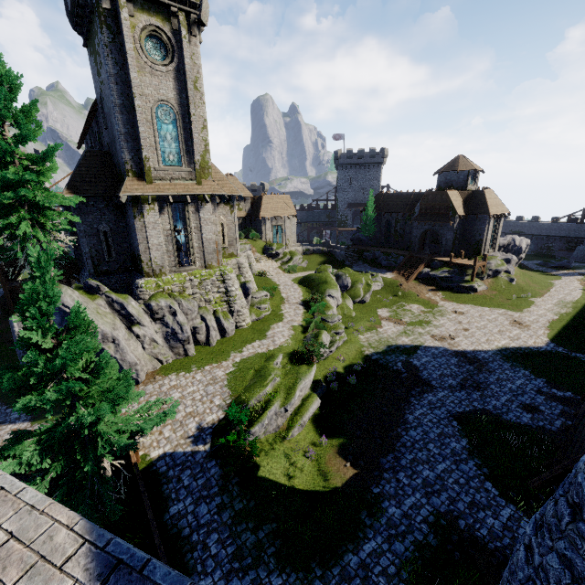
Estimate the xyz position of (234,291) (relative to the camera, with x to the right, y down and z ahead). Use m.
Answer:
(-4.77, -0.11, 24.03)

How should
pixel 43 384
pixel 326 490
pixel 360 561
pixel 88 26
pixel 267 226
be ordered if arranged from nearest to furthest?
pixel 43 384
pixel 360 561
pixel 326 490
pixel 88 26
pixel 267 226

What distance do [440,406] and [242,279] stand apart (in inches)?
704

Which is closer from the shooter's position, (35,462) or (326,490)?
(35,462)

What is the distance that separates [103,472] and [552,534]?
14.7m

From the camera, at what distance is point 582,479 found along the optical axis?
580 centimetres

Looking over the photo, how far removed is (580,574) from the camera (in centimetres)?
553

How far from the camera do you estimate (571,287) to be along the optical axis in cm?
4069

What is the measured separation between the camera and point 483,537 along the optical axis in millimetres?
11500

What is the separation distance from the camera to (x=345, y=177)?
6781 centimetres

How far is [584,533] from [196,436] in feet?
46.0

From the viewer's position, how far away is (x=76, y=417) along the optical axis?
32.2 ft

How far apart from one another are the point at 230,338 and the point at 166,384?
237 inches

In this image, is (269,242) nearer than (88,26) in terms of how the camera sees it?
No

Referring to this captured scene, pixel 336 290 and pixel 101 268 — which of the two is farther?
pixel 336 290

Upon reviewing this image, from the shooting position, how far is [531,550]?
685 centimetres

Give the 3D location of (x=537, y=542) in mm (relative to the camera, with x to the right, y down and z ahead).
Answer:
(5597, 5722, 6695)

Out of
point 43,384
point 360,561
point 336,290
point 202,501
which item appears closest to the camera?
point 43,384

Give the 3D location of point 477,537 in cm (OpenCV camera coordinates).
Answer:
(729, 963, 1152)

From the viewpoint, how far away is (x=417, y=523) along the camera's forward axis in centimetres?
1206

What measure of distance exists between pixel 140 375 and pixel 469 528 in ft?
59.7

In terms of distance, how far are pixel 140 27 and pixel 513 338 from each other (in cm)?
3642

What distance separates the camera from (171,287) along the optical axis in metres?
21.4
